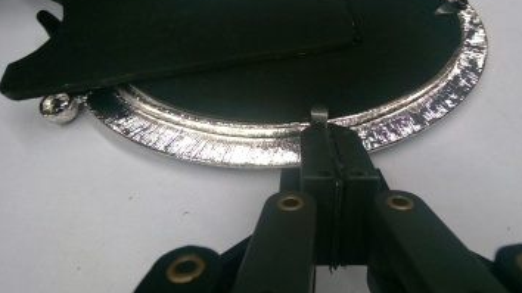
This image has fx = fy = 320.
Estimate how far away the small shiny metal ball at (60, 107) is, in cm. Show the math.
Real size: about 1.4 cm
Edges: (40, 103), (77, 112)
Size in the image = sqrt((77 - 40)^2 + (112 - 103)^2) = 38 px
Distance from the camera = focal length * real size / size in the image = 320 * 1.4 / 38 = 11.8 cm
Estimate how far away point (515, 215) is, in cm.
10.8
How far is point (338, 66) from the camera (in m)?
0.115
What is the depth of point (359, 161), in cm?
7.8
